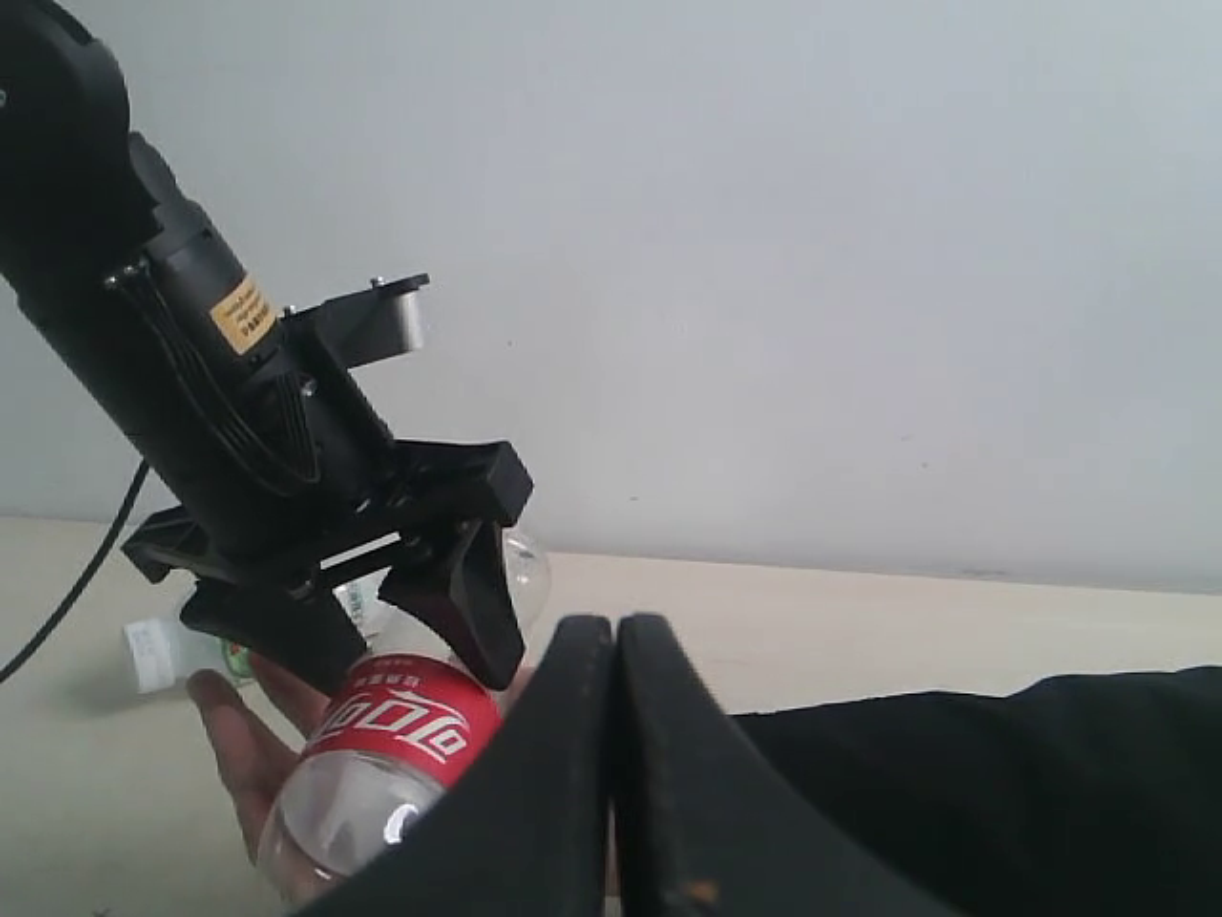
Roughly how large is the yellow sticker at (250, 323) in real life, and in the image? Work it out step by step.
Real size ≈ 1.5 cm
Endpoints: (228, 296), (262, 338)
Apparent size = √((262 − 228)² + (338 − 296)²) = 54 px
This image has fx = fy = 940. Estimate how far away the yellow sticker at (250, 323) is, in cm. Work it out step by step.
Distance from the camera = focal length × real size / apparent size = 940 × 1.5 / 54 = 26.1 cm
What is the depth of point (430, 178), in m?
0.66
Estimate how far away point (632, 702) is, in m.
0.09
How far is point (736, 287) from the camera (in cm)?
64.9
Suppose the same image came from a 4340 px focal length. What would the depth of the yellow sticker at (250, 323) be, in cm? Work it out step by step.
Distance from the camera = focal length × real size / apparent size = 4340 × 1.5 / 54 = 120.6 cm
